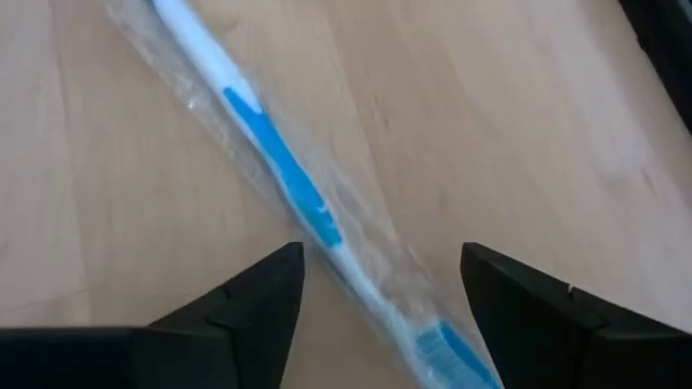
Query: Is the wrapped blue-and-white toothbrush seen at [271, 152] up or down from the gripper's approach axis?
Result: up
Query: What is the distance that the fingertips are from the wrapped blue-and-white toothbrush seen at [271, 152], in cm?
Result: 4.8
